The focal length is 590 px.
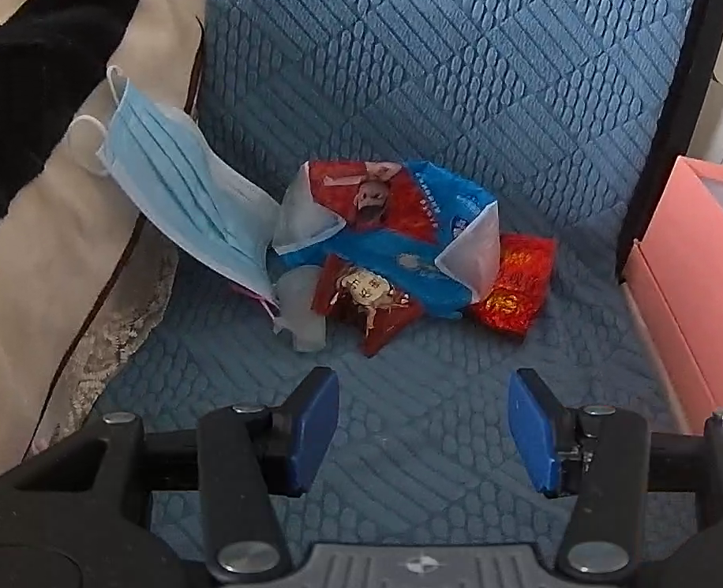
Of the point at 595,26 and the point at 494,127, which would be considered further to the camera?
the point at 494,127

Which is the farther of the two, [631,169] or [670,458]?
[631,169]

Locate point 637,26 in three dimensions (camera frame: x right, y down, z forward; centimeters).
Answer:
(20.2, -19.8, 37.5)

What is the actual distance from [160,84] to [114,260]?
13.2cm

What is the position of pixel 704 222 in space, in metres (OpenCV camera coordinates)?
(0.244, -0.048, 0.373)

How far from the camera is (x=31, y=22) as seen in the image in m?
0.282

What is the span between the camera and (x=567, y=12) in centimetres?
38.1

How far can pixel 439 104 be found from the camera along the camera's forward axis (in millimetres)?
437

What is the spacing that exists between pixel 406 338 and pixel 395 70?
19.8 cm

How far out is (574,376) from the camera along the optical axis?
388 mm

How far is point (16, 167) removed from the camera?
0.232 m

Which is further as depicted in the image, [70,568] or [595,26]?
[595,26]

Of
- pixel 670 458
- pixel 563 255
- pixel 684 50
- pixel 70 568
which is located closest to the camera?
pixel 70 568

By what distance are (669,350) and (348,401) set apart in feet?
0.801

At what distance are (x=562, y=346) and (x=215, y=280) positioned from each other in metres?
0.247

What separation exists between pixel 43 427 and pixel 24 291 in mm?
70

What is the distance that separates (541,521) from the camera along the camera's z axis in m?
0.317

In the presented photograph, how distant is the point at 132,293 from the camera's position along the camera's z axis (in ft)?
1.136

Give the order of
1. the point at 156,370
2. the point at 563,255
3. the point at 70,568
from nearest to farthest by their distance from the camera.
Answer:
the point at 70,568
the point at 156,370
the point at 563,255

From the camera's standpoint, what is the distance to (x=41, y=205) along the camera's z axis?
24.2 cm

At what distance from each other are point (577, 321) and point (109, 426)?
15.53 inches

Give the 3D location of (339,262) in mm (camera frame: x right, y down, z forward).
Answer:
(-15, -21, 403)

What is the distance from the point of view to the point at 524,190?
1.537ft
